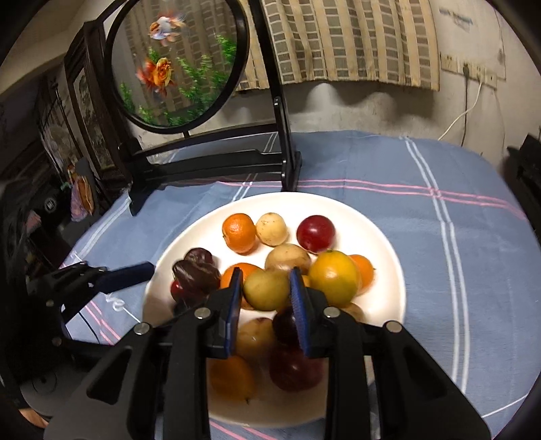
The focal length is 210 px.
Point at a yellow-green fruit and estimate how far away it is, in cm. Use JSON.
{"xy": [267, 289], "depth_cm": 10.8}
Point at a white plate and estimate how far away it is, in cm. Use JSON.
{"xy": [375, 237], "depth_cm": 18.7}
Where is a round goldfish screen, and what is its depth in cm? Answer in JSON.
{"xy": [176, 64], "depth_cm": 23.0}
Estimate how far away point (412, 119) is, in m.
0.655
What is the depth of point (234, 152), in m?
0.328
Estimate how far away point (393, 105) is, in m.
0.656
